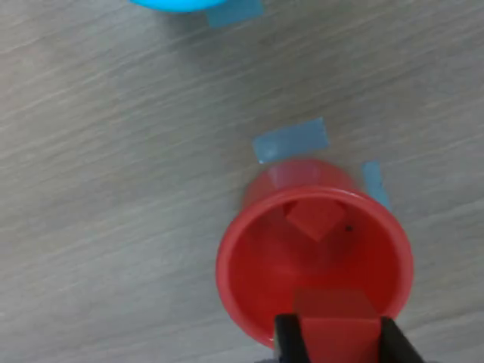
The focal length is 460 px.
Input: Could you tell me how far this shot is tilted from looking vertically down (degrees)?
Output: 20
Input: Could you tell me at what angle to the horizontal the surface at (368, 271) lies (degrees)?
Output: 87
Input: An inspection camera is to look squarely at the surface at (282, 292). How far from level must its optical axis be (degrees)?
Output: 0
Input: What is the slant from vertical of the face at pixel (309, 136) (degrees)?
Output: 89
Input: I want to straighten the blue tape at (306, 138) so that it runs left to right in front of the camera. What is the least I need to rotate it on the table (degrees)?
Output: 16
